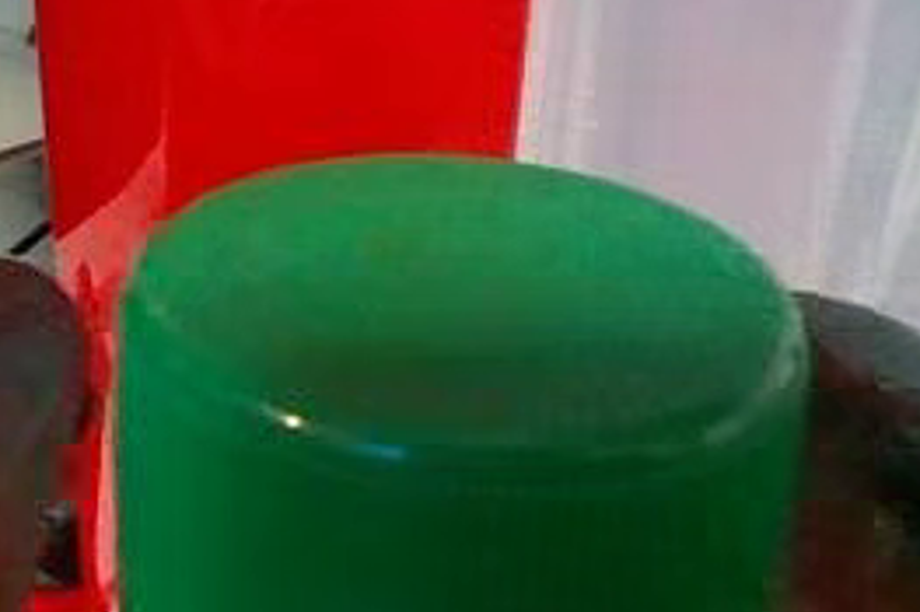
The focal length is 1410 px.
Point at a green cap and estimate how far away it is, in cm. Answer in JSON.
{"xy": [463, 414], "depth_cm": 6.1}
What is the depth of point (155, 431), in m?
0.07
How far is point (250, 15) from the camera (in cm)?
16.4
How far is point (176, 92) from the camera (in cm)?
17.3
